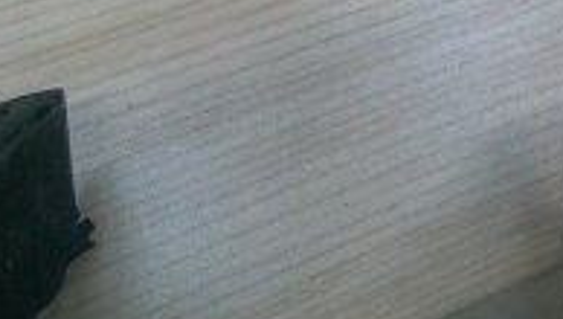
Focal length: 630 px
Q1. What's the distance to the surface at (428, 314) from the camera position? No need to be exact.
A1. 13 cm

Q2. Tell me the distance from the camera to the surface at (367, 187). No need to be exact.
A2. 14 cm

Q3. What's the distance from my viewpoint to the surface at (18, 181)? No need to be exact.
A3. 8 cm

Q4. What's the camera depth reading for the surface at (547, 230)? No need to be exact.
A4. 14 cm

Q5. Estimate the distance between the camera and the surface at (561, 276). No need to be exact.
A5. 14 cm

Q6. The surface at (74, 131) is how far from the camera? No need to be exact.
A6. 14 cm

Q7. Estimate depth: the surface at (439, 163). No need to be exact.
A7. 14 cm

